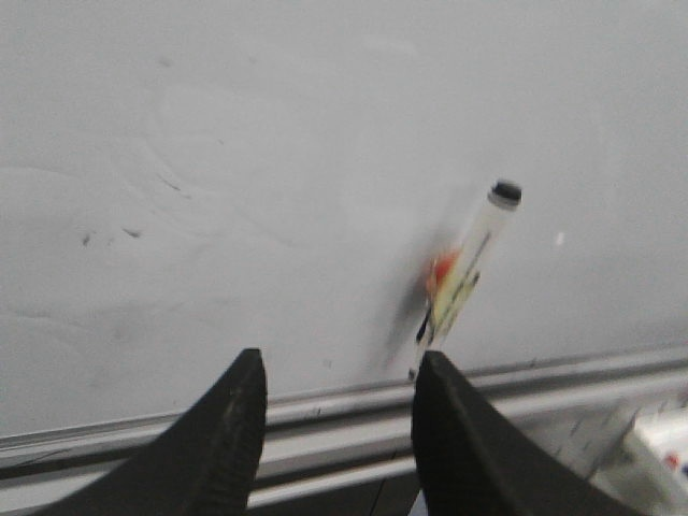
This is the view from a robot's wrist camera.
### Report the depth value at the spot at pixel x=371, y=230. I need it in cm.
About 26.6 cm

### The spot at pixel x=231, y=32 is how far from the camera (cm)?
About 19.2 cm

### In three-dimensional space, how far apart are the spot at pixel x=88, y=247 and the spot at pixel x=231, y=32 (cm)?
About 10.4 cm

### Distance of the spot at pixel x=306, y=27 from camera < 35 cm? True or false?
True

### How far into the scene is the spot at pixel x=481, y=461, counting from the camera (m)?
About 0.073 m

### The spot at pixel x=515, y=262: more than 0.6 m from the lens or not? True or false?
False

